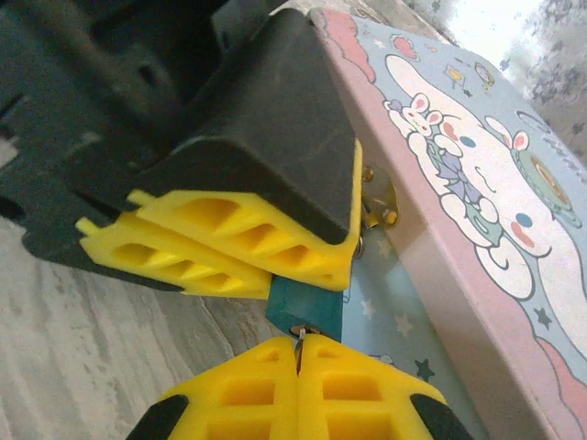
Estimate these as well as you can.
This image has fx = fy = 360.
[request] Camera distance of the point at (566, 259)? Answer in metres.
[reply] 0.109 m
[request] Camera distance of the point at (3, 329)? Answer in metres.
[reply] 0.103 m
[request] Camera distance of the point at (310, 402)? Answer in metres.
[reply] 0.062 m
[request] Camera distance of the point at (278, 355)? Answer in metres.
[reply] 0.082 m
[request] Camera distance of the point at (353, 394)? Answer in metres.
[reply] 0.074 m
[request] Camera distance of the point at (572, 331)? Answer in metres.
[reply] 0.091 m
